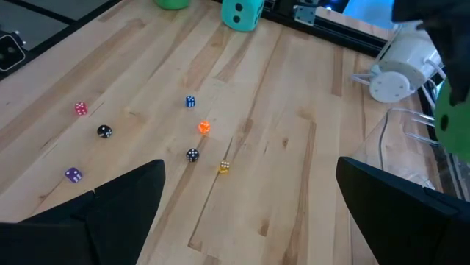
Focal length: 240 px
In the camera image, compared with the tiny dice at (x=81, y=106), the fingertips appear lower.
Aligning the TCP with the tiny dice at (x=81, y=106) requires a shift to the left.
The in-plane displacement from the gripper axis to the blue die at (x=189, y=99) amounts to 8.3 centimeters left and 3.5 centimeters down.
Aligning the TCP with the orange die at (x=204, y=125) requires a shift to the left.
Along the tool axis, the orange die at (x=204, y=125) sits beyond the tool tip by 25.4 centimeters.
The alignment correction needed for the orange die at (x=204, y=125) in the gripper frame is 5.6 centimeters left and 6.7 centimeters down.
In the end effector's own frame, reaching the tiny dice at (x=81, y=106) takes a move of 23.4 centimeters left, 3.3 centimeters down and 24.2 centimeters forward.
